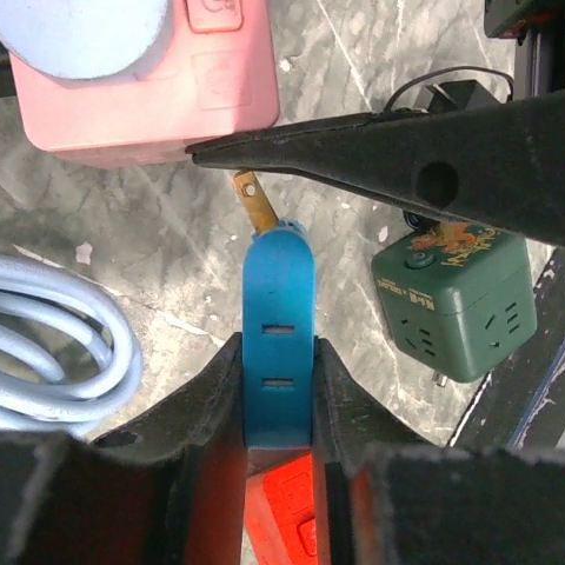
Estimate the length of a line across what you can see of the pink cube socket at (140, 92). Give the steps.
Actual span ~ 6.0 cm
Edges: (26, 133), (272, 46)
Span in the image = sqrt((272 - 26)**2 + (133 - 46)**2) = 261 px
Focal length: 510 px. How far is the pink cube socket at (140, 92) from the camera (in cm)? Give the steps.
Depth = focal length * actual span / span in the image = 510 * 6.0 / 261 = 11.7 cm
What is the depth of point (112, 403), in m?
0.188
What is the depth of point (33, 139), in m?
0.115
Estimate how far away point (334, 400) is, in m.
0.094
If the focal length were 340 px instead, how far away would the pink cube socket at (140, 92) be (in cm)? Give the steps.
Depth = focal length * actual span / span in the image = 340 * 6.0 / 261 = 7.8 cm
